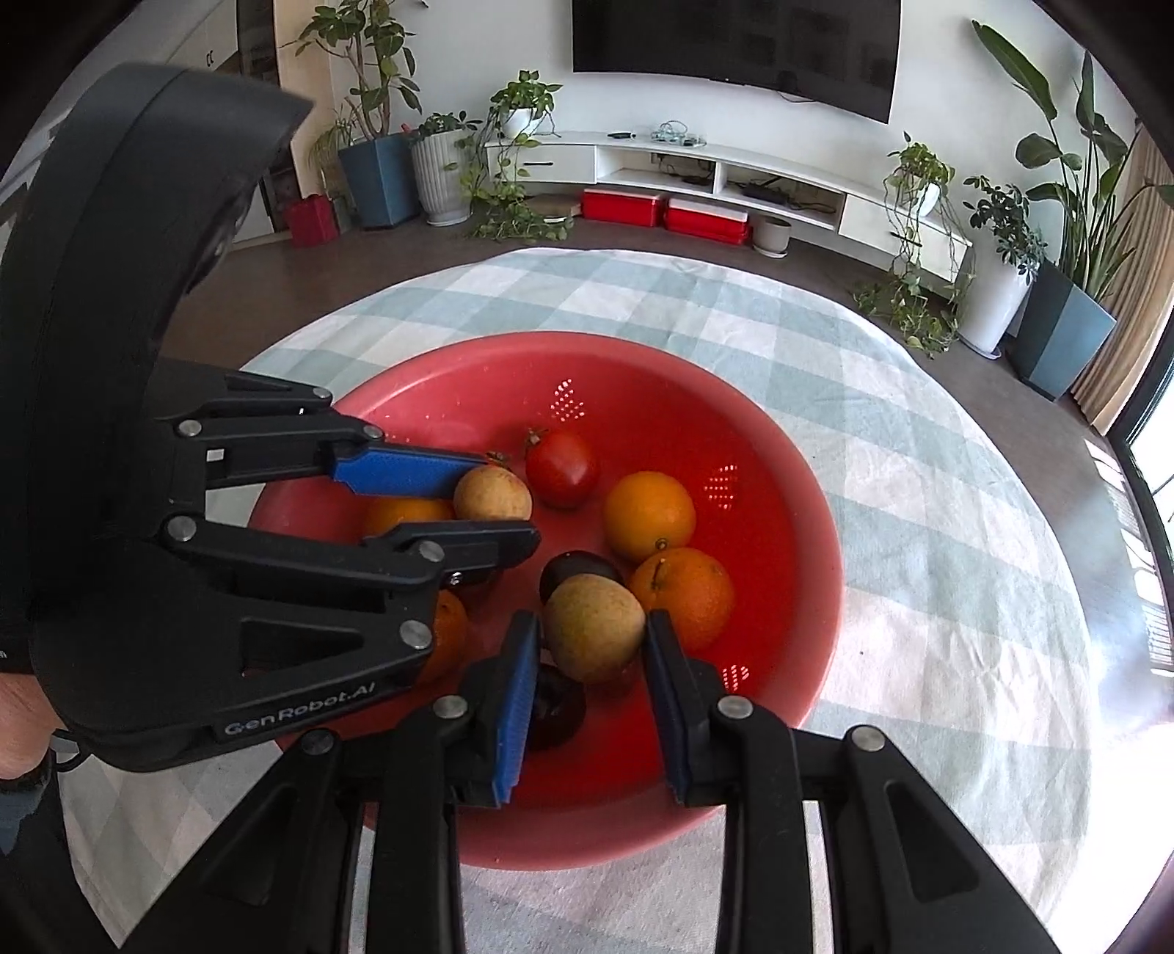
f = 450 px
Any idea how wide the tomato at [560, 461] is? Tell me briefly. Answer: Somewhere near 3.1 centimeters.
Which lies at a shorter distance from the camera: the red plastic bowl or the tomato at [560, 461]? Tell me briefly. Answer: Closer: the red plastic bowl
